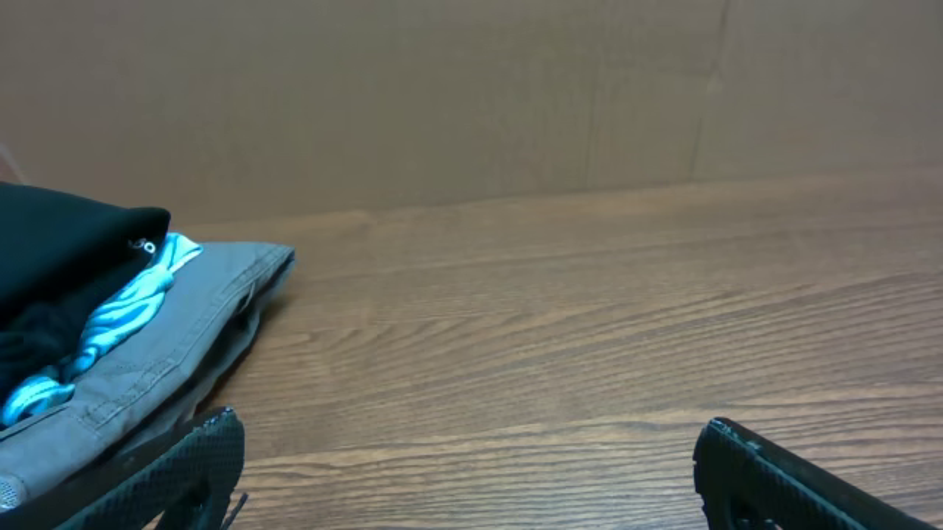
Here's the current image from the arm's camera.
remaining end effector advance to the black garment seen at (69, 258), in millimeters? 187 mm.
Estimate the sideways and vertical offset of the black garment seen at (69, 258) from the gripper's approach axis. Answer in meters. 0.243 m left / 0.049 m down.
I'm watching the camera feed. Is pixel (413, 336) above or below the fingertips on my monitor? Above.
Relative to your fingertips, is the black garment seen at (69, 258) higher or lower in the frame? Higher.
